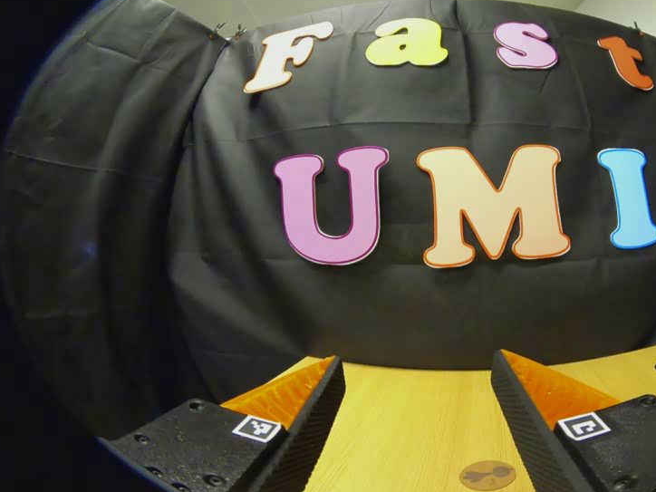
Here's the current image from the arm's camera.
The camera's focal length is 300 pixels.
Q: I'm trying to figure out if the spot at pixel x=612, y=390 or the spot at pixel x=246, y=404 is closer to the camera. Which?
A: The spot at pixel x=246, y=404
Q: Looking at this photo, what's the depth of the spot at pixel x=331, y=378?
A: 12.4 cm
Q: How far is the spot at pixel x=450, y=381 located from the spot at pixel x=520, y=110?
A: 77.6 cm
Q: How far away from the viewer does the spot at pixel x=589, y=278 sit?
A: 45.8 cm
